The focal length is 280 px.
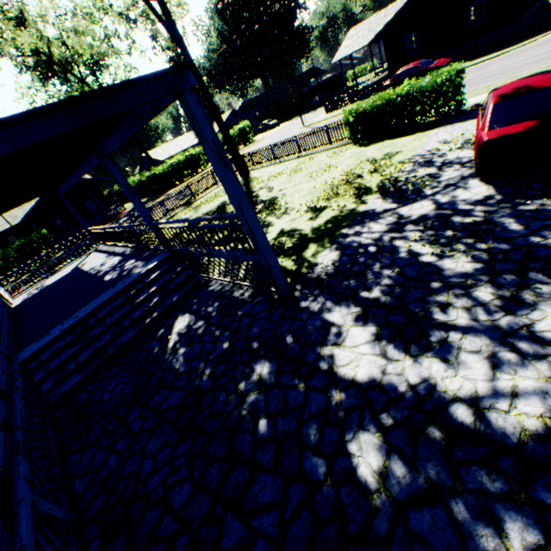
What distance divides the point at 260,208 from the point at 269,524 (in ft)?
37.0

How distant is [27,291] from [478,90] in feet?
80.1

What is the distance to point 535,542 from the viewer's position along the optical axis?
2.17 m

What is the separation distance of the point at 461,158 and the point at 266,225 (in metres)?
6.53

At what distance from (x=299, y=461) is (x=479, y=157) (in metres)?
7.08

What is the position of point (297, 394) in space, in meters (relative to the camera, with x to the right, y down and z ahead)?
(0.33, 1.77, 4.09)

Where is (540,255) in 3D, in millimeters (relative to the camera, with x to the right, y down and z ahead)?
(4167, -318, 4336)

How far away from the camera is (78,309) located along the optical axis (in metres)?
8.24

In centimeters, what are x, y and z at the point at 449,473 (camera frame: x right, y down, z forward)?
(171, 194, 270)

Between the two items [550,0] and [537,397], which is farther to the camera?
[550,0]

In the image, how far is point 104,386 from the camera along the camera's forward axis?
20.5ft

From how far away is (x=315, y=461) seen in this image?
327 cm

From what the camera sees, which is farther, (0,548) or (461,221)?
(461,221)

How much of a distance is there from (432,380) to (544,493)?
1.29 meters

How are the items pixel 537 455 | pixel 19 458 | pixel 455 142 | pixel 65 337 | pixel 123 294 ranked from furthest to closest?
pixel 455 142 → pixel 123 294 → pixel 65 337 → pixel 19 458 → pixel 537 455

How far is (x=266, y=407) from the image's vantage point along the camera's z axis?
412 centimetres

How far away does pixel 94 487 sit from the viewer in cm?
422

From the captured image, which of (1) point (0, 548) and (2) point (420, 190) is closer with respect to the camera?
(1) point (0, 548)

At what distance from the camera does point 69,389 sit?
627cm

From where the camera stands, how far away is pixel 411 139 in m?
11.9

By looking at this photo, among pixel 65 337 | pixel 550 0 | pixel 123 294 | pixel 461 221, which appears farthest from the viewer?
pixel 550 0

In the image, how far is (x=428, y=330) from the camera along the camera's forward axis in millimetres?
4070

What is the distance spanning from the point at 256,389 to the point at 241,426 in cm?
59
